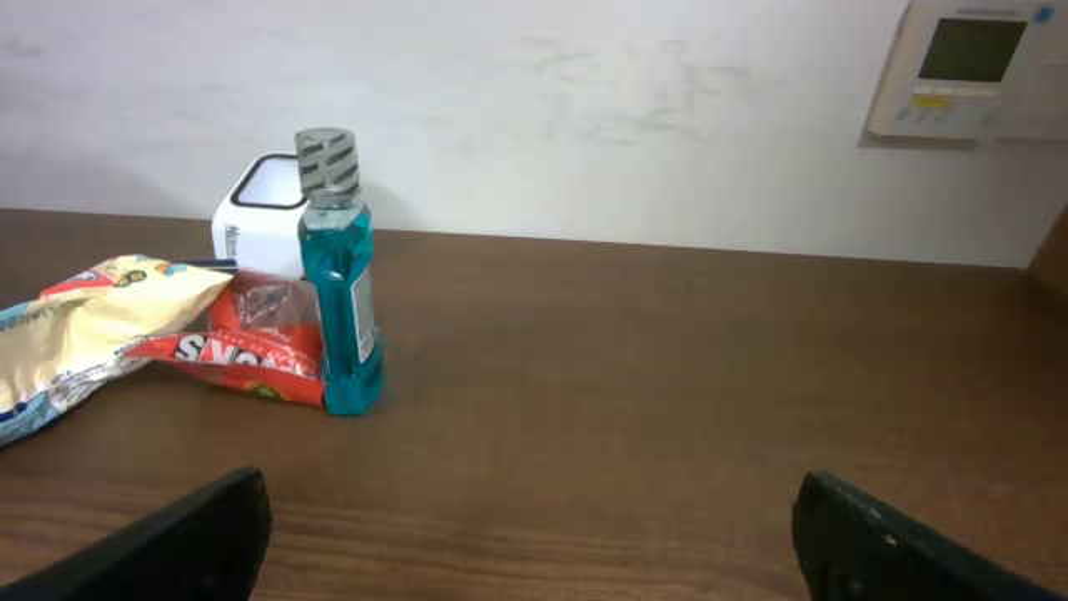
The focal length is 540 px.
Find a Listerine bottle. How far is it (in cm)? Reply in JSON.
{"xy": [336, 224], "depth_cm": 29.8}
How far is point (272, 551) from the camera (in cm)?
27.0
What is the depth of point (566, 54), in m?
0.540
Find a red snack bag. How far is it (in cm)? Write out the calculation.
Pixel: (257, 351)
Endpoints: (222, 385), (242, 273)
Size in the image = sqrt((242 - 222)^2 + (385 - 273)^2) = 114 px
Real size: about 7.8 cm
Depth = focal length * real size / size in the image = 540 * 7.8 / 114 = 36.9 cm
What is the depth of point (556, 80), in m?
0.553
